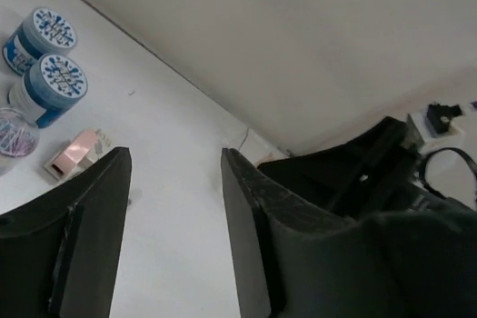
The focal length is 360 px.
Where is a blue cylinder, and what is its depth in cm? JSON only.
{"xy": [44, 33], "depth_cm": 41.1}
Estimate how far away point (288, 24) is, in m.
0.72
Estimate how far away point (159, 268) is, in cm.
46.2
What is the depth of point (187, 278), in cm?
49.0
